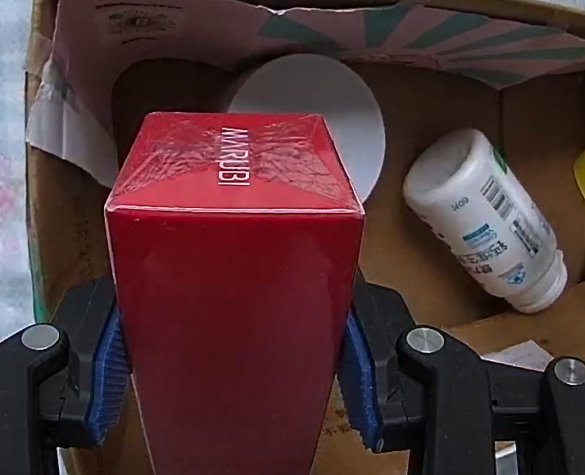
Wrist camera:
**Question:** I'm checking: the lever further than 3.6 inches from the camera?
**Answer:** I'd need a view that shows the lever, and this one doesn't.

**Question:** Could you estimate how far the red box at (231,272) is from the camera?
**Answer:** 3.4 inches.

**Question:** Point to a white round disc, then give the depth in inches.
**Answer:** (346,117), 7.4 inches

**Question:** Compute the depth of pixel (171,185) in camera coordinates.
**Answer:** 3.3 inches.

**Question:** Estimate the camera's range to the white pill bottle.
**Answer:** 8.5 inches.

